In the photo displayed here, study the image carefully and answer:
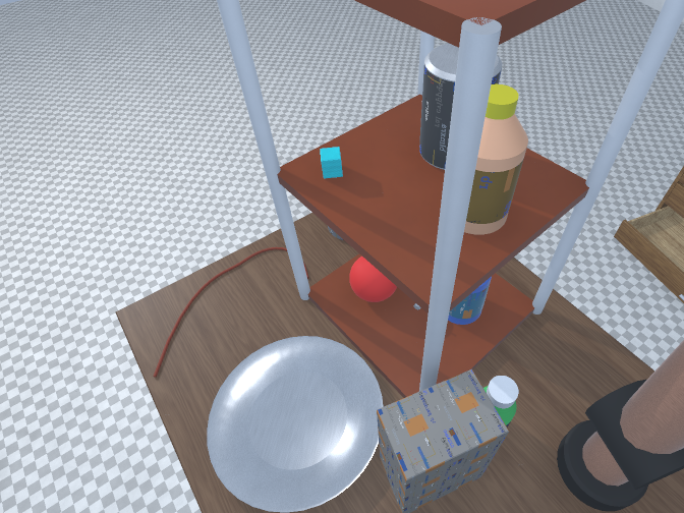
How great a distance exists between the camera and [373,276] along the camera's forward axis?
60.6cm

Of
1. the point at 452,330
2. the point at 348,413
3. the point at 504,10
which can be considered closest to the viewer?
the point at 504,10

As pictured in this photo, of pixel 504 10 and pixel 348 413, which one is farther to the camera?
pixel 348 413

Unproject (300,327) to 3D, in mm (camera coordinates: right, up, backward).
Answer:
(-58, -103, -652)

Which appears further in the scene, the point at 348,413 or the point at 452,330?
the point at 452,330

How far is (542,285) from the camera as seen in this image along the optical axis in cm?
58.3

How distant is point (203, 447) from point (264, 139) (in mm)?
375

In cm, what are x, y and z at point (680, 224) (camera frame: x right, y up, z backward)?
(141.5, 13.4, -172.1)

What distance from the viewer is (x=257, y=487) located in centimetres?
50.9

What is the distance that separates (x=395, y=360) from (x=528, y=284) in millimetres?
249

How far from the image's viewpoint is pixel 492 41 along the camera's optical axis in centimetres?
18.3

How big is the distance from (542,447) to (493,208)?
31.8cm

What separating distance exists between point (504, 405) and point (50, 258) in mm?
2018

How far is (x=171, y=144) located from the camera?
2.38 metres

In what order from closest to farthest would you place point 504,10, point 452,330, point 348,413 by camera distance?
point 504,10 < point 348,413 < point 452,330

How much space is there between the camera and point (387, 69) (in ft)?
8.95

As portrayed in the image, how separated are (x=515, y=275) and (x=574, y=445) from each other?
270 millimetres

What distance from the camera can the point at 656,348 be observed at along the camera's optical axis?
1.41 meters

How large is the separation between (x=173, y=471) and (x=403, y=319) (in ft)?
3.45

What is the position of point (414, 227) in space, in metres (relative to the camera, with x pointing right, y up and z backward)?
(0.072, 0.028, -0.427)

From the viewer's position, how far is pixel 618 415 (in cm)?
38.7

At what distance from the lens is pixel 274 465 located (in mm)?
530
